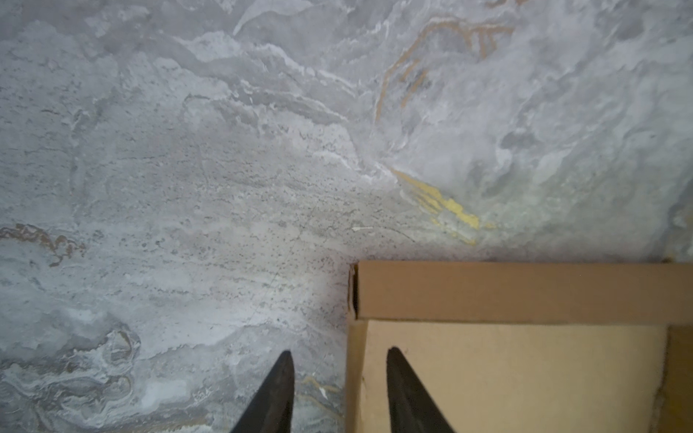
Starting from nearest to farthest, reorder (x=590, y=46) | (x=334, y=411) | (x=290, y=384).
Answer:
(x=290, y=384) < (x=590, y=46) < (x=334, y=411)

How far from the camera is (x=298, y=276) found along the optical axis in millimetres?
128

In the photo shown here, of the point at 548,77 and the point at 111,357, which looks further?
the point at 111,357

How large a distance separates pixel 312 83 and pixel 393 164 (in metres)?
0.052

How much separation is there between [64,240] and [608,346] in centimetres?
28.9

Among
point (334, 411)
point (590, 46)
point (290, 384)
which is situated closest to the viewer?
point (290, 384)

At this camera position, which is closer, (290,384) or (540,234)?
(290,384)

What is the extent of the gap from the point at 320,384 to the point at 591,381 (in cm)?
13.6

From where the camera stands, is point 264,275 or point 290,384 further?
point 264,275

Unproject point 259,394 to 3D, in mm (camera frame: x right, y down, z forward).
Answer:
(-26, 49, 71)

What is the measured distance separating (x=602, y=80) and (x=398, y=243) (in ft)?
0.350

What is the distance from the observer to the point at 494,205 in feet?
0.384

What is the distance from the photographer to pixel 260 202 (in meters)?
0.125

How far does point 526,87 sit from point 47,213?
25.2cm

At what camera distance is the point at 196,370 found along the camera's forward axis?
0.456 feet

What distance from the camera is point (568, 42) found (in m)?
0.107

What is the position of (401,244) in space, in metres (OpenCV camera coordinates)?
(0.027, 0.013, 0.122)

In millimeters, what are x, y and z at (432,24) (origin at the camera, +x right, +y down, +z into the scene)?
(37, -78, 110)

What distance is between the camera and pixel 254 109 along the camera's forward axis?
0.119 meters

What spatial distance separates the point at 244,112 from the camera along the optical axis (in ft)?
0.393

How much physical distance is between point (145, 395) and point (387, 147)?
19.4cm

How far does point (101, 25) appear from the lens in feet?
0.391

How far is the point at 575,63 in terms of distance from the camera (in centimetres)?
10.8
